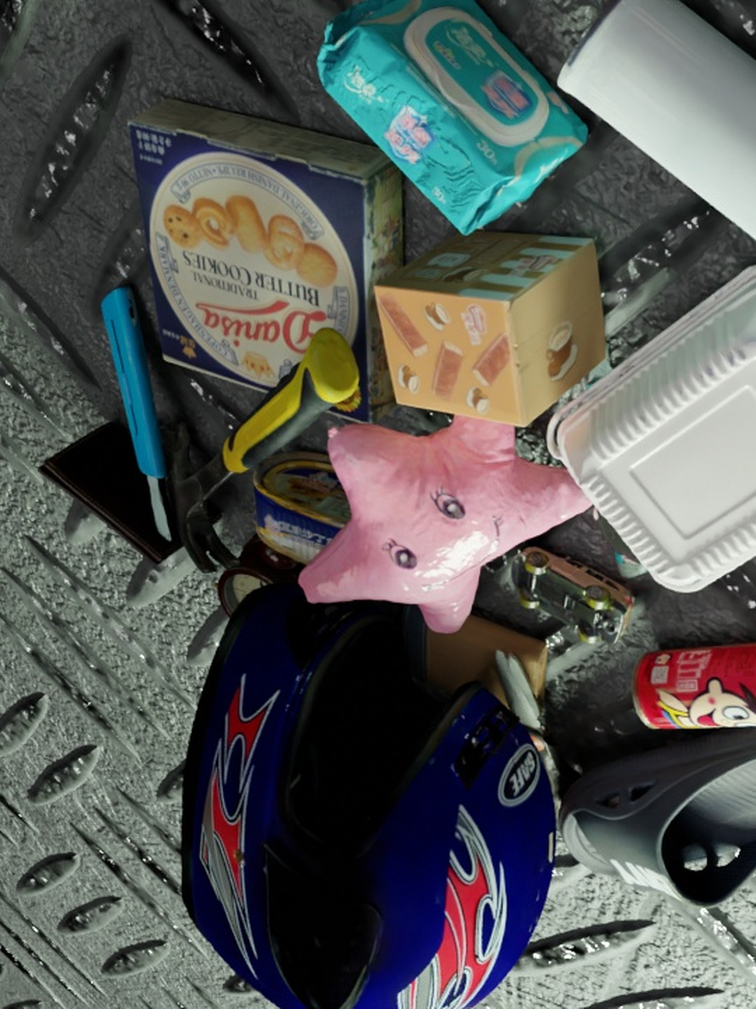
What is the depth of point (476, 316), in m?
0.705
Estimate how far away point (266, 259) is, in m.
0.824
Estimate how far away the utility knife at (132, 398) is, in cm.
97.7
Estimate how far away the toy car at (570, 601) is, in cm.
88.2
